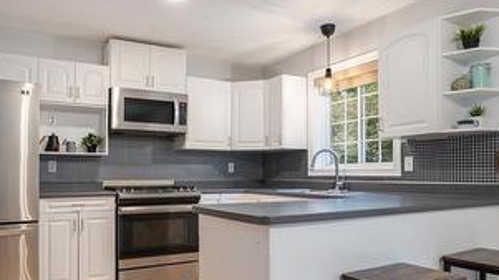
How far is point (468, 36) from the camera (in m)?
2.40
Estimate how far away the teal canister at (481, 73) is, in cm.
238.3
